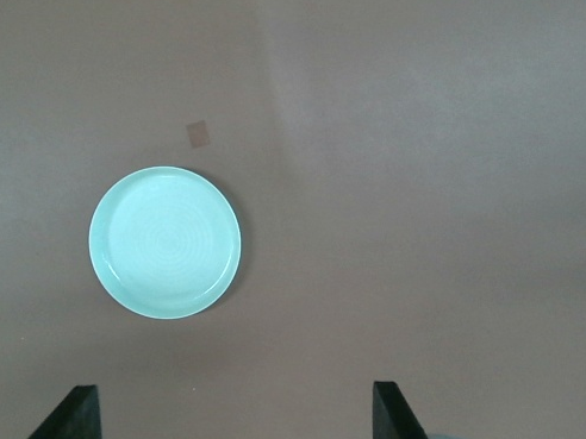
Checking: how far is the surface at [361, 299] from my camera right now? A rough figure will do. approximately 57 centimetres
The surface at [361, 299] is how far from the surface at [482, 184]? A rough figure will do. approximately 20 centimetres
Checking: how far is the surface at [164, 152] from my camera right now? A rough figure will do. approximately 55 centimetres
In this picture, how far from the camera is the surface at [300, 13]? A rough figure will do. approximately 54 centimetres
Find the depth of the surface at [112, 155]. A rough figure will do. approximately 55 centimetres
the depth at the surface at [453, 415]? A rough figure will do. approximately 58 centimetres
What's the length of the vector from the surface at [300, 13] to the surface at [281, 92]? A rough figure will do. approximately 9 centimetres
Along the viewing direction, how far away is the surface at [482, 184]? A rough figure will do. approximately 56 centimetres
